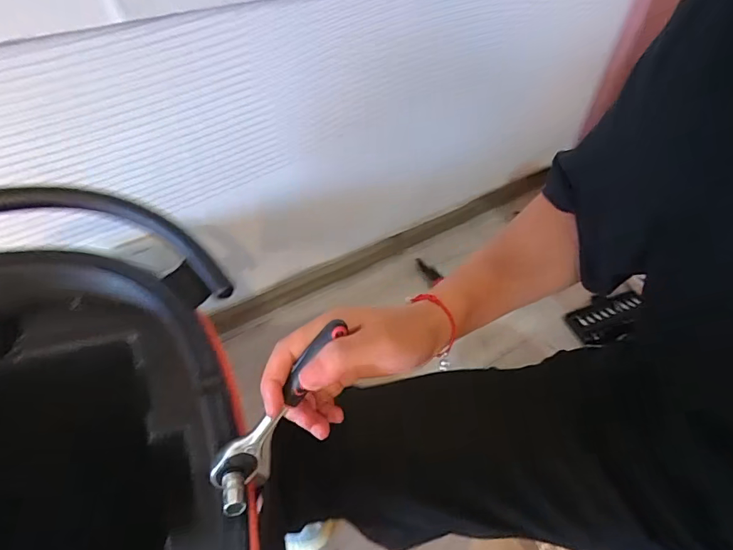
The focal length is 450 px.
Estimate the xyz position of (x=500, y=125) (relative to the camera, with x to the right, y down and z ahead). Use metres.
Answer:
(0.370, -0.412, 1.222)

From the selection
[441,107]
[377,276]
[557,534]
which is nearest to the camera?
[557,534]

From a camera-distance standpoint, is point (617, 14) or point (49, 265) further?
point (617, 14)

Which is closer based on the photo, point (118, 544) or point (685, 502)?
point (685, 502)

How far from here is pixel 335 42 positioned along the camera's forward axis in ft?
2.51

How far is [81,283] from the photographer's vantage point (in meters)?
0.37

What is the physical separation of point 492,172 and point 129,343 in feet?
3.81

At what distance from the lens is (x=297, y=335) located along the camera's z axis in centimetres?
30.2

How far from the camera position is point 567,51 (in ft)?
3.72

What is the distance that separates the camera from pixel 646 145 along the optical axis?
0.33 m

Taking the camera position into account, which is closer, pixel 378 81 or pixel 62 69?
pixel 62 69

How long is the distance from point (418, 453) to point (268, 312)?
2.476ft

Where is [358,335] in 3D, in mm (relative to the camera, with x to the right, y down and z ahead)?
(-5, 39, 289)

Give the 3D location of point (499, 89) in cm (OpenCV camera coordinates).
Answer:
(34.0, -47.4, 113.2)

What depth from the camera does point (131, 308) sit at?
37.3 cm

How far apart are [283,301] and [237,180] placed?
37.4 cm

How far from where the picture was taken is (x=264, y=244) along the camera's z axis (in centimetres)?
96.9

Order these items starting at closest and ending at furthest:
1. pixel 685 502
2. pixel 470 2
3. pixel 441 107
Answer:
1. pixel 685 502
2. pixel 470 2
3. pixel 441 107

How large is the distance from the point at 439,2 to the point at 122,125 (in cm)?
59.9

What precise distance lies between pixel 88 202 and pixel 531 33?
1.03 metres

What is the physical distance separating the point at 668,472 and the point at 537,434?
103 millimetres

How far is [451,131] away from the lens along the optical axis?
44.57 inches

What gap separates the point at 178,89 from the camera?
684 mm
